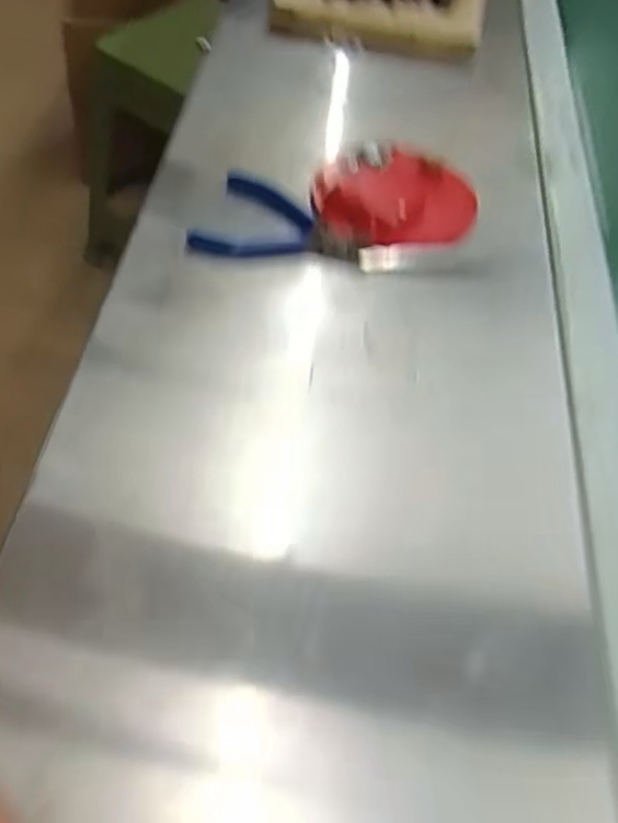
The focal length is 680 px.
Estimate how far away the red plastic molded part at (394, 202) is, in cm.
51.6
